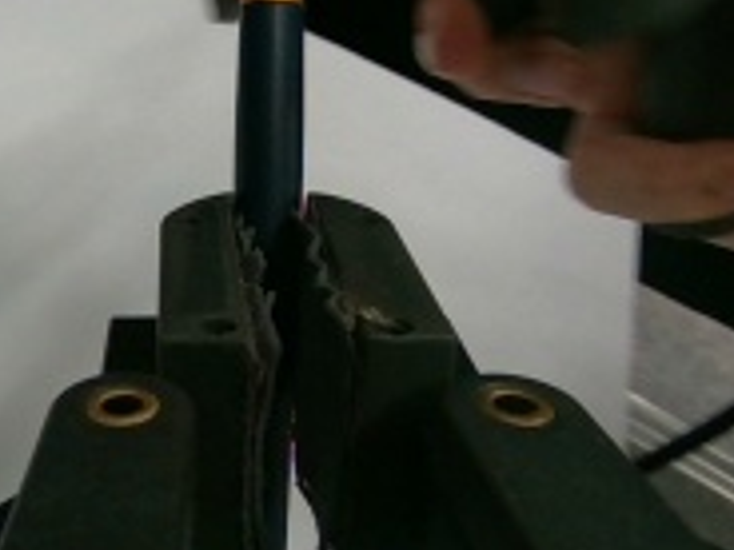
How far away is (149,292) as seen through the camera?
0.30m

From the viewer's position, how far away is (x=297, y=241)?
0.09 meters

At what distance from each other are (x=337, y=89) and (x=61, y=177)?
0.17 m

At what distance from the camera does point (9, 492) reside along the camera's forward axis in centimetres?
23.0

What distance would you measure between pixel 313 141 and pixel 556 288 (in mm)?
128

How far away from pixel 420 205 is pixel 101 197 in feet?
0.50

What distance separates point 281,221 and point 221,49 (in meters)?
0.37

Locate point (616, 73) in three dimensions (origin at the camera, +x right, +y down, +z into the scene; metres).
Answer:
(0.046, -0.038, 0.175)

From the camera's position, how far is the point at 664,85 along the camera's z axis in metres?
0.17

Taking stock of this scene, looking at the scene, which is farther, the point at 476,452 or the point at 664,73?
the point at 664,73

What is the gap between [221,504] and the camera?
0.08 meters

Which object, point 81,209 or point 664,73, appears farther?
point 81,209

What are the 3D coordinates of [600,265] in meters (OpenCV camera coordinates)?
(0.106, -0.005, 0.437)

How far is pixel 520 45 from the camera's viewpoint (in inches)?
6.77

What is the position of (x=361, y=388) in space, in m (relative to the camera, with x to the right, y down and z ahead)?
(-0.001, 0.010, 0.075)

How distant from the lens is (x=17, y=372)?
0.841ft

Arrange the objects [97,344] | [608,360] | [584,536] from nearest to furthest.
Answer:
[584,536] → [97,344] → [608,360]

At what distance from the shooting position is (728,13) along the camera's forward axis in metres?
0.16

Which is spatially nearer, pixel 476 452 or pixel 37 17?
pixel 476 452

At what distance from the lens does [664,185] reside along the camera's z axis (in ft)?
0.59

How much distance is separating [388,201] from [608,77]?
0.23m

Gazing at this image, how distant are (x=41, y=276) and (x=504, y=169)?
25.9 cm

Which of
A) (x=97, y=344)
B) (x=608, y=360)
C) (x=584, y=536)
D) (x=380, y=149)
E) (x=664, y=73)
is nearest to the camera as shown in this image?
(x=584, y=536)
